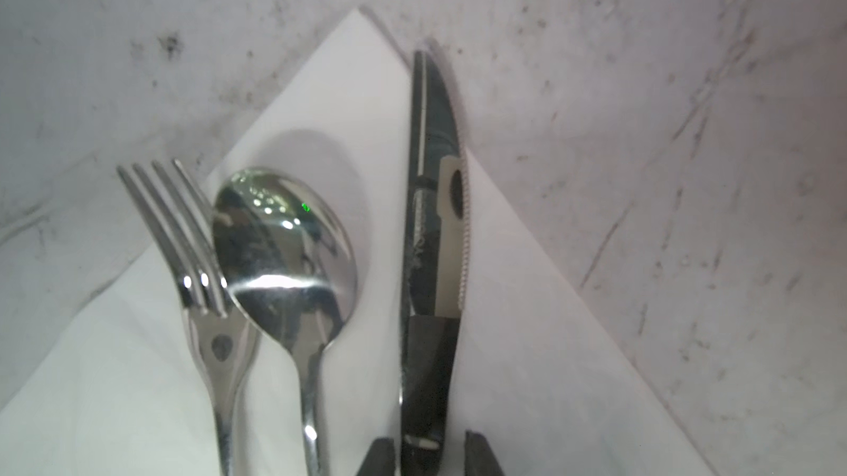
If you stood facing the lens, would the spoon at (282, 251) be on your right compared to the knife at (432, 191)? yes
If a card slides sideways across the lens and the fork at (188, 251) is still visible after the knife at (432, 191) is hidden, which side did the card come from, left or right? right
